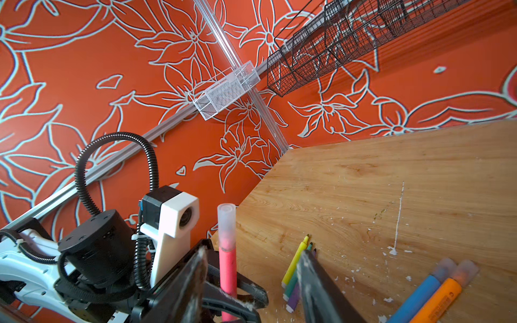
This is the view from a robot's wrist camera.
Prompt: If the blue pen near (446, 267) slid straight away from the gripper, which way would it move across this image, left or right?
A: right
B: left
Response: A

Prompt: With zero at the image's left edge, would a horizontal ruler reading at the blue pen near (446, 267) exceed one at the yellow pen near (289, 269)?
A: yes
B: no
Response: A

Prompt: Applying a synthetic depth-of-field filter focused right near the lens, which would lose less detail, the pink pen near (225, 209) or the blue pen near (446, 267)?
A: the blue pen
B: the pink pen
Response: B

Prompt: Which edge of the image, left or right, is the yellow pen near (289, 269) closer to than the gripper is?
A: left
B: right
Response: B

